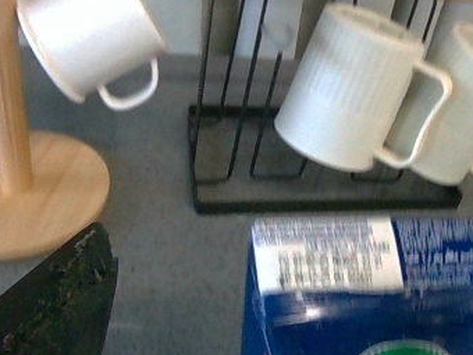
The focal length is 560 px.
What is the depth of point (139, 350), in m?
0.32
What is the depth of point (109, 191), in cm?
42.9
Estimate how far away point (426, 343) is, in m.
0.15
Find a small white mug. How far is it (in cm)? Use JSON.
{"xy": [93, 31], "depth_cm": 32.6}
